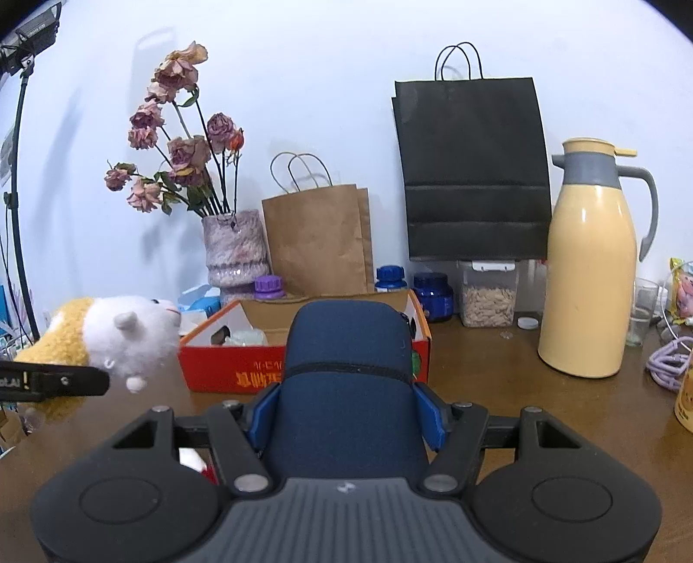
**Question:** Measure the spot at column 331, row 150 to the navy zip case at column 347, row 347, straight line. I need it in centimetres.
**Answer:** Looks like 57.5 cm.

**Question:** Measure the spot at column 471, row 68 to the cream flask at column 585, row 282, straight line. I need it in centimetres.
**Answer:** Looks like 48.3 cm.

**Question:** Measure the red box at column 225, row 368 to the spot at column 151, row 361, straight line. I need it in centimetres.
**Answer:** Looks like 23.7 cm.

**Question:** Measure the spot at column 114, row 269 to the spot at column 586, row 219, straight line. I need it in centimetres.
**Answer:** Looks like 117.1 cm.

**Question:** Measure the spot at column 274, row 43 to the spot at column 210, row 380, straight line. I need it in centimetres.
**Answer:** Looks like 71.9 cm.

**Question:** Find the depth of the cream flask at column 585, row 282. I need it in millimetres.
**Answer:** Somewhere near 312 mm.

